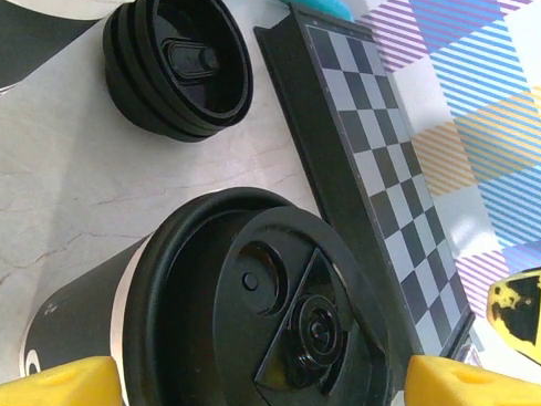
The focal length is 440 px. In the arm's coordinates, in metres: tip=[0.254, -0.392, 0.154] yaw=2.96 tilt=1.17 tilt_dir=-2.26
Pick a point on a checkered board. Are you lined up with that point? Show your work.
Checkered board: pixel (376, 159)
Going straight down, the gripper lands at: (239, 383)
Gap right in the image ~ 0.253 m
Gap up in the image ~ 0.226 m
Image right, in the arm's axes = (cos(yaw), sin(yaw)) = (cos(2.96), sin(2.96)) = (-0.984, 0.181)
Image up, in the arm's axes = (-sin(yaw), cos(yaw)) = (-0.181, -0.984)
Move = gap right * image right + gap up * image up = 0.253 * (-0.984, 0.181) + 0.226 * (-0.181, -0.984) = (-0.290, -0.177) m
Goal = tip + move = (0.254, -0.392) + (-0.290, -0.177) = (-0.036, -0.569) m
Length of the move = sqrt((-0.290)**2 + (-0.177)**2) = 0.340 m
Lined up (within 0.02 m)? 0.340 >= 0.02, so no
